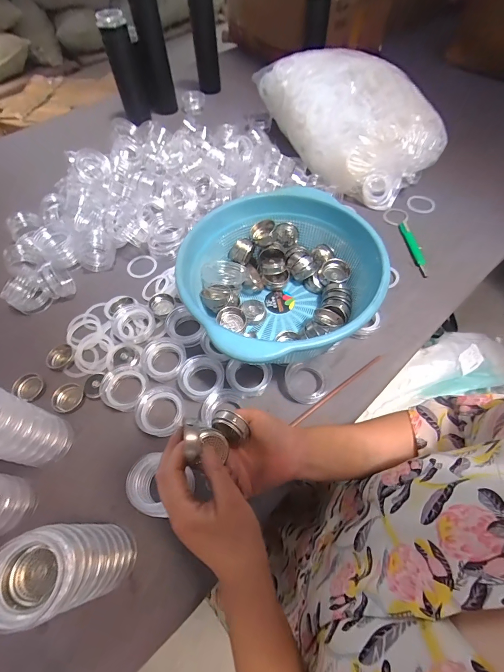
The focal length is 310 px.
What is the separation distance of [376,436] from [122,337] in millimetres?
404

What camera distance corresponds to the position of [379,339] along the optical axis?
52.5 centimetres

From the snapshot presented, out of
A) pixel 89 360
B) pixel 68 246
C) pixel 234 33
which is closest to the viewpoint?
pixel 89 360

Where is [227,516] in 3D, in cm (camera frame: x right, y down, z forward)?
(-2.0, 14.6, 25.4)

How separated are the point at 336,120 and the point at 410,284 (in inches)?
16.12

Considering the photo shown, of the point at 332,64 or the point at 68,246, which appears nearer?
the point at 68,246

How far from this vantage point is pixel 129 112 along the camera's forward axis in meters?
0.925

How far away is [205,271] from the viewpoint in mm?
494

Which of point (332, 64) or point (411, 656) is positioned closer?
point (411, 656)

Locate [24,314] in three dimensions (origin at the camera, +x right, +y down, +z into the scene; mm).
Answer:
(-420, -40, 580)

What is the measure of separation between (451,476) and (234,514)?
17.2 centimetres

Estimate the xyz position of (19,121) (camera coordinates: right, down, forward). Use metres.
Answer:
(-1.269, -1.167, 1.713)

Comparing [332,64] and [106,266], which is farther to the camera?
[332,64]

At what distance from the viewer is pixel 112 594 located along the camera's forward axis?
0.360 m

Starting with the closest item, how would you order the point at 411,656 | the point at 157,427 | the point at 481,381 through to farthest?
the point at 411,656 < the point at 157,427 < the point at 481,381

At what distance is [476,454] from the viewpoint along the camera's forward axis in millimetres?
256

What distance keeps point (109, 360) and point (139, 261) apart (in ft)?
0.745

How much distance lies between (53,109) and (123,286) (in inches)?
68.25

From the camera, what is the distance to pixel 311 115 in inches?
27.66

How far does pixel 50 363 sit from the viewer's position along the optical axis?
0.510 m

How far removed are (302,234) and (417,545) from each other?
17.65 inches

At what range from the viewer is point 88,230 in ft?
1.989

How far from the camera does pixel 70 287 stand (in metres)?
0.593
